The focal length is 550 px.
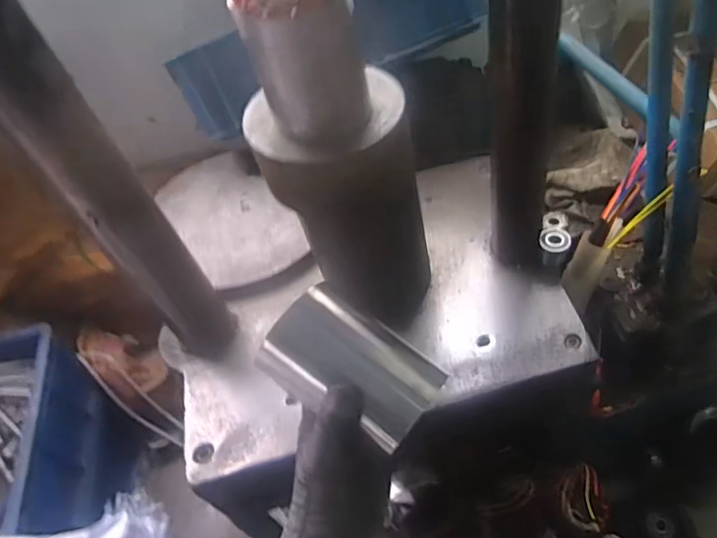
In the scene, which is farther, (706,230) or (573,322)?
(706,230)

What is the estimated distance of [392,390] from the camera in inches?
16.95

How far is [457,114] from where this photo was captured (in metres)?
0.919

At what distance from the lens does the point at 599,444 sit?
85.2cm

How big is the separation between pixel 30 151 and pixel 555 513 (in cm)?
71.2

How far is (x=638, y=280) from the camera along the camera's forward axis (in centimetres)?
73.2

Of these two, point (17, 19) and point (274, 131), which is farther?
point (274, 131)

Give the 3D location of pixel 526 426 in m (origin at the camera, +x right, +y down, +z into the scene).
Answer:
(0.271, 0.254, 0.846)

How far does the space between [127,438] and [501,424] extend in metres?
0.698

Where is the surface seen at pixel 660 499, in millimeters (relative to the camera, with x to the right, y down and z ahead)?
(490, 375, 811)

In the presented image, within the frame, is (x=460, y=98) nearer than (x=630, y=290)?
No

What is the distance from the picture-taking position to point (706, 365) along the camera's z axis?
0.769 m

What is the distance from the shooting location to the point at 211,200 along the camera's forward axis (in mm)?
849

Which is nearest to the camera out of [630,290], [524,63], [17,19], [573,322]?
[17,19]

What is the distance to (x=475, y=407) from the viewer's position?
0.858 m

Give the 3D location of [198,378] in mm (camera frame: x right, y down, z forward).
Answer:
(-178, 129, 688)

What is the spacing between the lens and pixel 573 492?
719 millimetres

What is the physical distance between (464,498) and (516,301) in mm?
347

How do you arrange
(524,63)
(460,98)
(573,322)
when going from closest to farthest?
1. (524,63)
2. (573,322)
3. (460,98)

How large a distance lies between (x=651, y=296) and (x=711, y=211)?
0.447 meters

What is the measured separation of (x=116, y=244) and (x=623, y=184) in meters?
0.592

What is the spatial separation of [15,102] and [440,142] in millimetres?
608

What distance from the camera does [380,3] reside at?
78.2cm
